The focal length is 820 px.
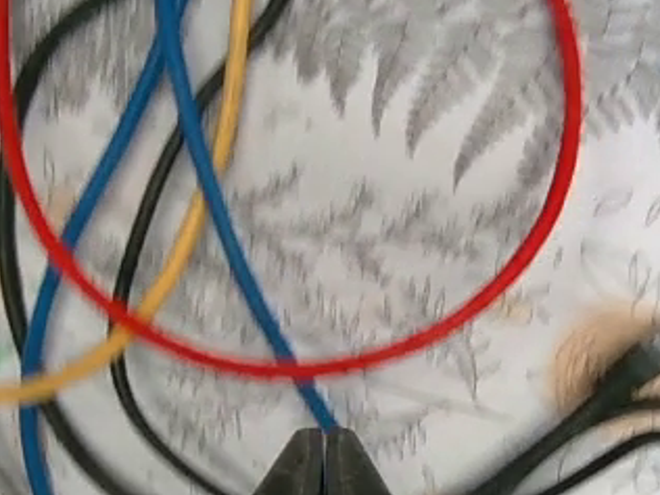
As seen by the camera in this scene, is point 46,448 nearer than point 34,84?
No

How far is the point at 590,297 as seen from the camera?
26.9cm

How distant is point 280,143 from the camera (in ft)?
0.897

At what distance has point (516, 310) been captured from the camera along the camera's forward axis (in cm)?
27.3

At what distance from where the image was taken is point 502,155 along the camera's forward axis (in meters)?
0.266

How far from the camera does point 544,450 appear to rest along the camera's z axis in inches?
10.69

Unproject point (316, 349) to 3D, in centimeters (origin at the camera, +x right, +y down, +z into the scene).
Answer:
(-0.5, 3.6, 28.2)

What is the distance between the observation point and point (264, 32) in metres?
0.265

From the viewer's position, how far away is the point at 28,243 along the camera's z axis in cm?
28.7

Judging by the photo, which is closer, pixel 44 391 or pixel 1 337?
pixel 44 391

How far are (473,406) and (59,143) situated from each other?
0.545ft

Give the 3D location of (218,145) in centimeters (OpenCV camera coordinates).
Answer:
(-3.5, -3.2, 26.6)

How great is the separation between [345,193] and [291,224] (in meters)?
0.021

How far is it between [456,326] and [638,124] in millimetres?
84

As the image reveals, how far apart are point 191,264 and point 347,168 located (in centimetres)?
6.3

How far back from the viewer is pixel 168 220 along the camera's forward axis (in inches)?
11.05

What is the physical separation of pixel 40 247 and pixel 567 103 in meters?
0.181

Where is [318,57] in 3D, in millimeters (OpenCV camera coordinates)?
(-4, -59, 268)

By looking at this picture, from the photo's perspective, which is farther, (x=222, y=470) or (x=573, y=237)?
(x=222, y=470)

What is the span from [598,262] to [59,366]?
190mm

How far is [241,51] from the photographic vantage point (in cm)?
25.6
